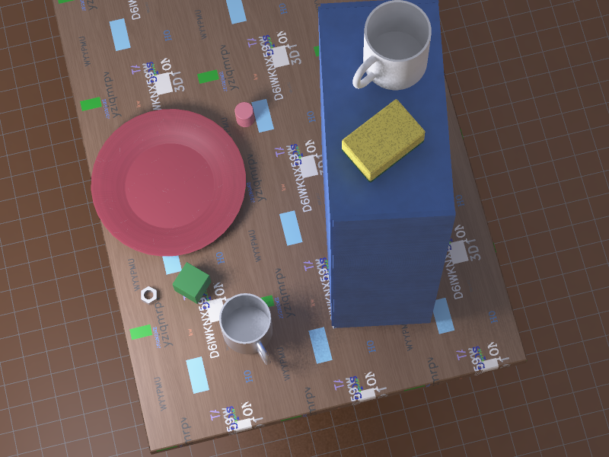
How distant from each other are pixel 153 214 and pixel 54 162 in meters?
0.73

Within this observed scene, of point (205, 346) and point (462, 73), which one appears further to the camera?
point (462, 73)

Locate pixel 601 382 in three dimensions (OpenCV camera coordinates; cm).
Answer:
(60.4, 31.3, 332.4)

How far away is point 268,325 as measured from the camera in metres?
2.67

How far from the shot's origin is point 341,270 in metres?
2.40

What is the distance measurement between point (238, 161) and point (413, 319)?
0.41 metres

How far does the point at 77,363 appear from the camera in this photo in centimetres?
335.6

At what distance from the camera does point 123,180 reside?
2.83 meters

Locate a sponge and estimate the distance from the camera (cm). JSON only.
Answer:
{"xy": [383, 140], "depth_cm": 215.5}

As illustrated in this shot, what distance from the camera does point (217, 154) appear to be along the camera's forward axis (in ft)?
9.29

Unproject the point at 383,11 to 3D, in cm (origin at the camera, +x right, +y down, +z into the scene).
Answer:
(10.4, -28.7, 216.0)

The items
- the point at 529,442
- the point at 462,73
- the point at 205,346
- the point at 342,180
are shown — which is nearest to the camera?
the point at 342,180

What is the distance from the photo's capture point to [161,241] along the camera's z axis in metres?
2.79

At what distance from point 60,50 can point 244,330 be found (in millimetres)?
1071

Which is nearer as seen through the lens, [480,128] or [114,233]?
[114,233]

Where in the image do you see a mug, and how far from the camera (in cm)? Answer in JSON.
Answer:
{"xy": [394, 46], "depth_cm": 222.8}

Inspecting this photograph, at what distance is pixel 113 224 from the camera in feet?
9.15

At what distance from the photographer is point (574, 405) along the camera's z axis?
3312 millimetres

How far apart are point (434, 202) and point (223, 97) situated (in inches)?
31.37
